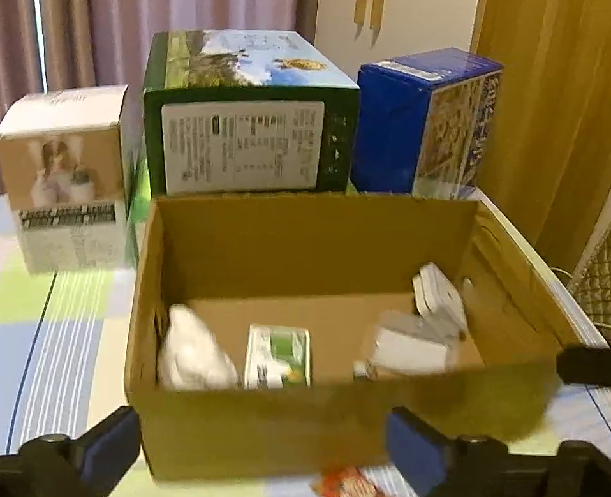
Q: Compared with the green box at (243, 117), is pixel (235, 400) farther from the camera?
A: no
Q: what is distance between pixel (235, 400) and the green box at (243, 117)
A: 26.7cm
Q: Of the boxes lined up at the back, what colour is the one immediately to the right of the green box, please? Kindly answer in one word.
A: Blue
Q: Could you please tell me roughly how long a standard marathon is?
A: A standard marathon is about 42.2 kilometres long.
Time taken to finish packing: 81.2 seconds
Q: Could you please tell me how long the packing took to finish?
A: The packing took 81.2 seconds to finish.
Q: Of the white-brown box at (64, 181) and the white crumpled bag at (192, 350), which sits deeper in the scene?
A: the white-brown box
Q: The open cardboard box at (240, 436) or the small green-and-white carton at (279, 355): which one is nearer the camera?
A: the open cardboard box
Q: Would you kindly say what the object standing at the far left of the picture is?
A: A box with a person pictured on it
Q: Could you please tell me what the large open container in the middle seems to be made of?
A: Brown cardboard
